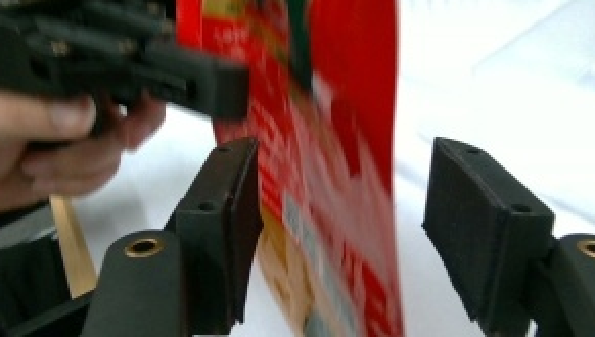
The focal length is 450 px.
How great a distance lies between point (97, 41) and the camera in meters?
0.163

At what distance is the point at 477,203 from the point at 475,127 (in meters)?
0.158

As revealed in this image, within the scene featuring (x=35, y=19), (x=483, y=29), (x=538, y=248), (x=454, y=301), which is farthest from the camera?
(x=483, y=29)

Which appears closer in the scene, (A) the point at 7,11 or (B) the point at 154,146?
(A) the point at 7,11

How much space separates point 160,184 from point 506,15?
266 millimetres

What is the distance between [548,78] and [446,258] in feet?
0.703

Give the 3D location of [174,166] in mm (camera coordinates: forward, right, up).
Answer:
(314, -86, 2)

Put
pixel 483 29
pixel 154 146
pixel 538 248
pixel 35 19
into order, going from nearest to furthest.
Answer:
pixel 538 248 → pixel 35 19 → pixel 483 29 → pixel 154 146

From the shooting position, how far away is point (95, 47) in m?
0.161

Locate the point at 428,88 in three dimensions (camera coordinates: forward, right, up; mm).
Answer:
(237, 71, 43)

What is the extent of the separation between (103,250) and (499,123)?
0.230 metres

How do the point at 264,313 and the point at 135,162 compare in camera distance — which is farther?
the point at 135,162

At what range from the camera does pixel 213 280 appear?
0.245 ft

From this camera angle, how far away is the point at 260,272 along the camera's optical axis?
22.8 centimetres

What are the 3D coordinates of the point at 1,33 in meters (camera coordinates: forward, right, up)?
(0.161, -0.108, 0.049)

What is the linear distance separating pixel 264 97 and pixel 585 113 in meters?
0.214

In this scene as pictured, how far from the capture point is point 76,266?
0.875ft

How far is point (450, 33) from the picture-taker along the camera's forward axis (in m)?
0.282

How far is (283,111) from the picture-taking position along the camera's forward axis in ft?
0.462

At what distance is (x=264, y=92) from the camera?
15.4 cm

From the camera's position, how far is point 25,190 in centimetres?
23.1
